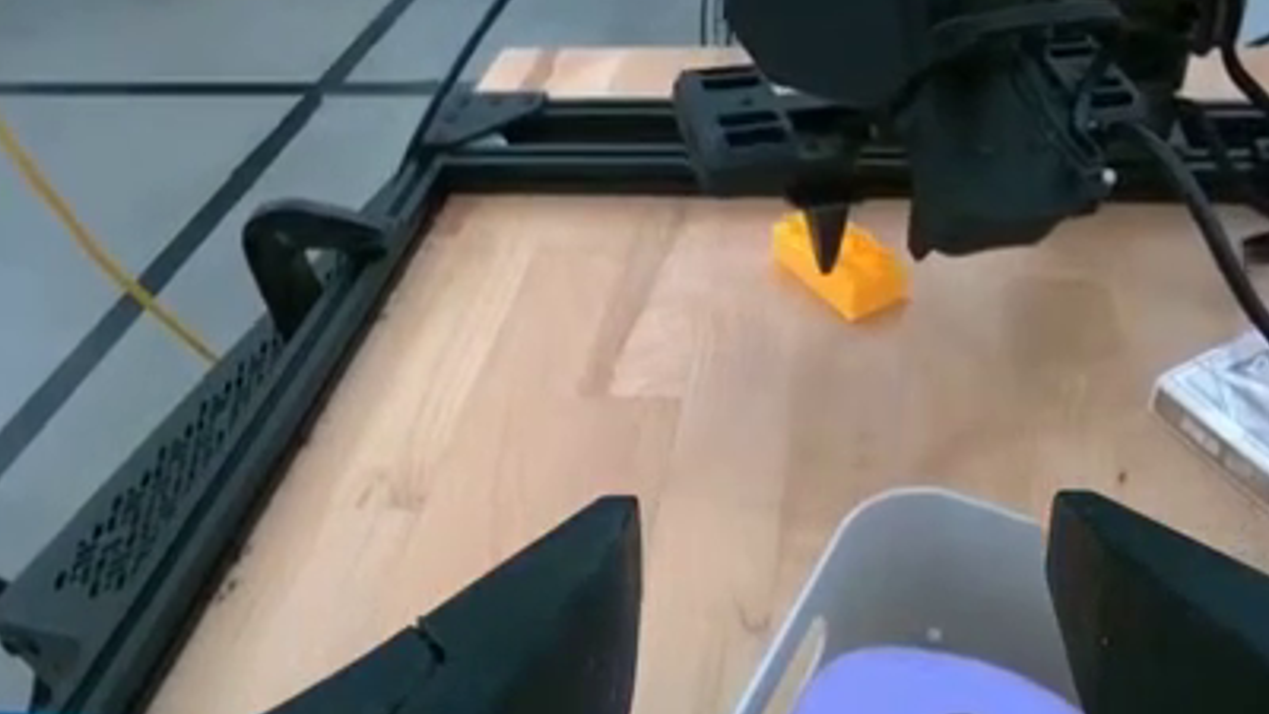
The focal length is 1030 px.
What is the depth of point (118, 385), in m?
1.78
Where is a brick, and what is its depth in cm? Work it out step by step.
Location: (839, 280)
Edge pixels: (782, 216), (896, 307)
Span in pixels = √((896 − 782)² + (307 − 216)²) = 146 px
Actual span ≈ 7.1 cm
Depth = focal length × actual span ÷ span in pixels = 1030 × 7.1 ÷ 146 = 50.1 cm
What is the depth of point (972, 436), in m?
0.41
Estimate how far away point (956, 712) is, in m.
0.23
